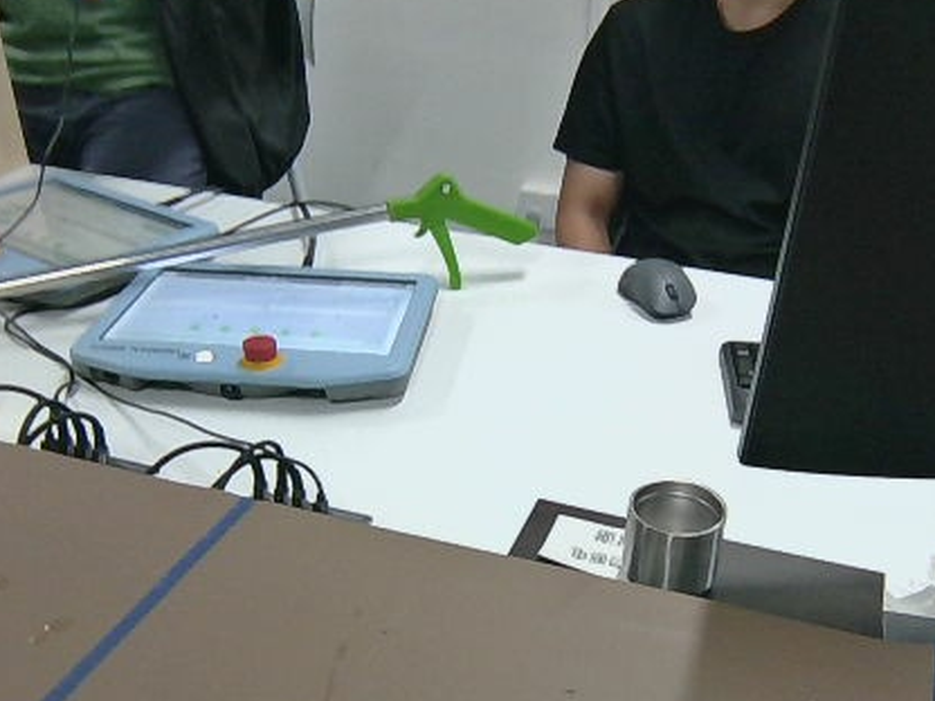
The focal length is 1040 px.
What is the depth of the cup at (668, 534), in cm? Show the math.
Actual size ≈ 5.4 cm
Edges: (624, 526), (719, 544)
Size in the image = √((719 − 624)² + (544 − 526)²) = 97 px
Distance from the camera = focal length × actual size ÷ size in the image = 1040 × 5.4 ÷ 97 = 57.9 cm
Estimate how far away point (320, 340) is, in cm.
93.3
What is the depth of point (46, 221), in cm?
111.5
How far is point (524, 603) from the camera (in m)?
0.547
